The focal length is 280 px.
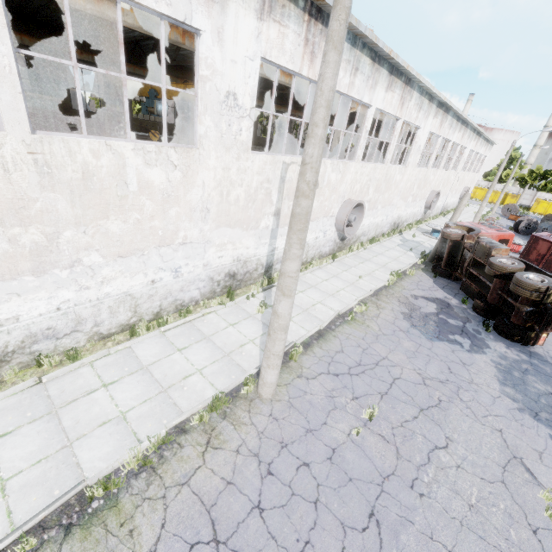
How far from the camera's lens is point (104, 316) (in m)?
7.86

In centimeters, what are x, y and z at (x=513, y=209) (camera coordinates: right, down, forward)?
(3705, -1042, 4303)

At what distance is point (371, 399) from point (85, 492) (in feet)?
21.8

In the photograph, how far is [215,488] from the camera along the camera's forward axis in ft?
17.2

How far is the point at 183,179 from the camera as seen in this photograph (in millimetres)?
7902

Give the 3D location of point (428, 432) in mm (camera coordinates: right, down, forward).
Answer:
(3887, 3997, 7047)

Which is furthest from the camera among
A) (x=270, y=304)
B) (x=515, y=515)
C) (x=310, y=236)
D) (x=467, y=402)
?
(x=310, y=236)

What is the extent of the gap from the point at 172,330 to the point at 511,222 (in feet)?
163

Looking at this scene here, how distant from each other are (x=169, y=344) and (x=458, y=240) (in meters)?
15.8

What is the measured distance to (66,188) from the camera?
600cm

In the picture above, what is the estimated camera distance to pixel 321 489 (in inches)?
217

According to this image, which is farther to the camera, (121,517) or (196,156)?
(196,156)

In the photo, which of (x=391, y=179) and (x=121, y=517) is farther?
(x=391, y=179)

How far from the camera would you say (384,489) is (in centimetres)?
570

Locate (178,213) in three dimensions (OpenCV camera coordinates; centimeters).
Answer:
(-292, -186, 822)

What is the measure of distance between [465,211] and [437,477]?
46.0 m

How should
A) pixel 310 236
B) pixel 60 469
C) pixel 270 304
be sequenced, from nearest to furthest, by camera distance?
pixel 60 469 → pixel 270 304 → pixel 310 236

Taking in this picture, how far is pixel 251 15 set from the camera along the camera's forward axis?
7395mm

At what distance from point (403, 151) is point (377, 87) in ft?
166

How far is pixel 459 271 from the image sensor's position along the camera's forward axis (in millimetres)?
15805

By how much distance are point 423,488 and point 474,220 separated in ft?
105

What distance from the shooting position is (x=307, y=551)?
15.3 feet

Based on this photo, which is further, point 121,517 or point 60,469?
point 60,469
